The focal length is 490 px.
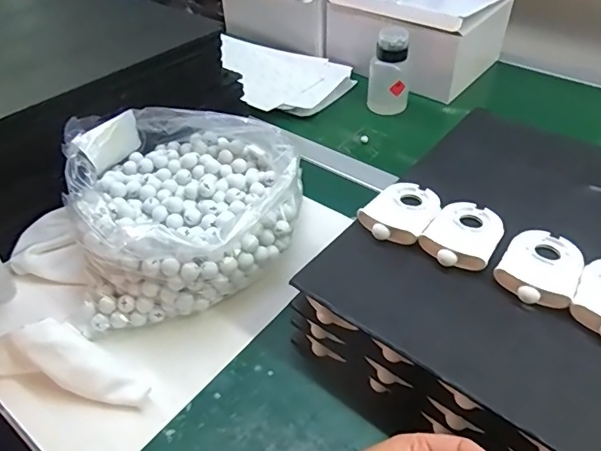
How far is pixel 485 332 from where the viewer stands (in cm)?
36.9

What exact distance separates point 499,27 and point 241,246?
617 millimetres

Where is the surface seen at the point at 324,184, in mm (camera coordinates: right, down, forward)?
(33, -56, 665)

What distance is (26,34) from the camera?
670 mm

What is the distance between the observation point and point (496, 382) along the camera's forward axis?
0.338m

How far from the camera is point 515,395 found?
331 mm

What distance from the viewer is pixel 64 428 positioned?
0.407 metres

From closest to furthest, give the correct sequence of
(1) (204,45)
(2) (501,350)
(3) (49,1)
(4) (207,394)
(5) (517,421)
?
(5) (517,421) < (2) (501,350) < (4) (207,394) < (1) (204,45) < (3) (49,1)

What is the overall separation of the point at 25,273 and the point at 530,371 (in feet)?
1.583

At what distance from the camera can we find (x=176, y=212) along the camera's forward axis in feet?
1.535

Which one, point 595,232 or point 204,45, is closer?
point 595,232

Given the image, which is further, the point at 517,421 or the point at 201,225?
the point at 201,225

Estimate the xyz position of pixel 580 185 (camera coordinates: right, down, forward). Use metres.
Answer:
(0.276, -0.039, 0.485)

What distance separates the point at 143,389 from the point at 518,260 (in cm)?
33.3

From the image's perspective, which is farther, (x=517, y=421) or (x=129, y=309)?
(x=129, y=309)

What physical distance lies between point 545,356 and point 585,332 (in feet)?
0.128

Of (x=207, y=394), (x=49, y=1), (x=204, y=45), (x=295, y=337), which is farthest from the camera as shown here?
(x=49, y=1)

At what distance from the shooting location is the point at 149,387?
0.420 m

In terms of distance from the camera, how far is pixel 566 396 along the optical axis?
33.1 centimetres

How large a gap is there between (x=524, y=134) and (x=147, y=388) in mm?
491

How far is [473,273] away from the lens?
409mm

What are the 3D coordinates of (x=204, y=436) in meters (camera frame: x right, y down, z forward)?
(-0.077, 0.171, 0.398)

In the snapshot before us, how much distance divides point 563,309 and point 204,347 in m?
0.304
